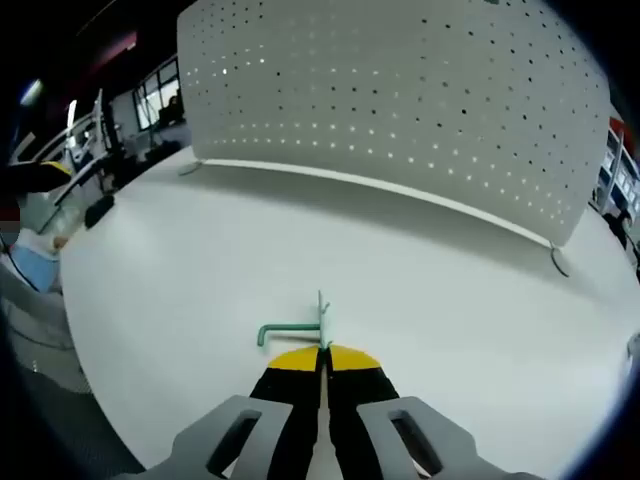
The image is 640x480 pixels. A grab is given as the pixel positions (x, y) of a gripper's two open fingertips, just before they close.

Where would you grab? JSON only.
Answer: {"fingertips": [[281, 311], [291, 351]]}

